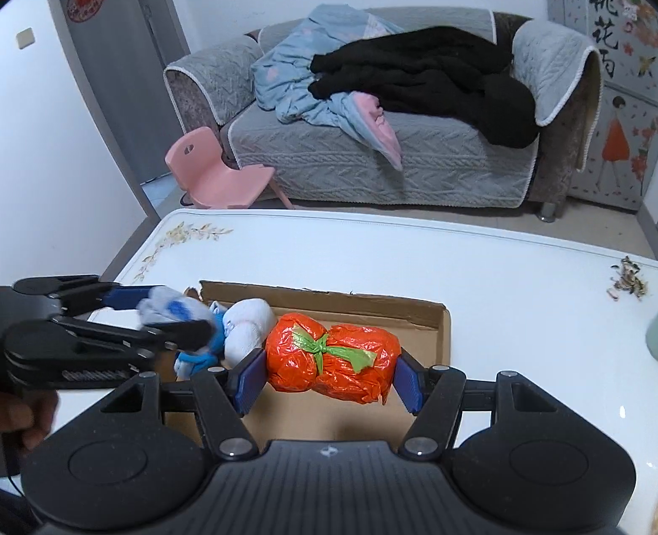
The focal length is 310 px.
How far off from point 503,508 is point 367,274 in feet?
1.049

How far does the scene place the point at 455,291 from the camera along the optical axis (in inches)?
12.57

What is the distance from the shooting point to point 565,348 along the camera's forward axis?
0.247 m

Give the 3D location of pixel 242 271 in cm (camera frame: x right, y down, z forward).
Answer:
(-10.9, 0.4, 38.1)

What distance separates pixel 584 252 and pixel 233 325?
45.0cm

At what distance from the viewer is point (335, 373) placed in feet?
0.384

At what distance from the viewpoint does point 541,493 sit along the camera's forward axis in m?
0.034

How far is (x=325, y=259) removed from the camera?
0.376 meters

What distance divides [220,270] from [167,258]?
10.6 centimetres

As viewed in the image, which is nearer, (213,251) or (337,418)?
(337,418)

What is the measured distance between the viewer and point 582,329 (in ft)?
0.835

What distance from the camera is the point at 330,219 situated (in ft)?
1.405

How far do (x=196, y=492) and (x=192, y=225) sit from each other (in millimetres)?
481

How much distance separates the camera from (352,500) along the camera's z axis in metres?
0.041

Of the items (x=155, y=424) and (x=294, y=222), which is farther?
(x=294, y=222)

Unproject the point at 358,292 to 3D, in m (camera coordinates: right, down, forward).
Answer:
(0.031, 0.027, 0.336)

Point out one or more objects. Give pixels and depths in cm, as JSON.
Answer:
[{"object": "cardboard tray", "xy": [440, 320], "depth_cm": 28.3}]

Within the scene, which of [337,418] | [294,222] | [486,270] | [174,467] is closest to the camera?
[174,467]
